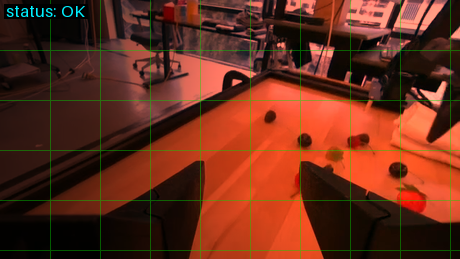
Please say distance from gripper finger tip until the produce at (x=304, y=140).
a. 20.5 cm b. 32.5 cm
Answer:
b
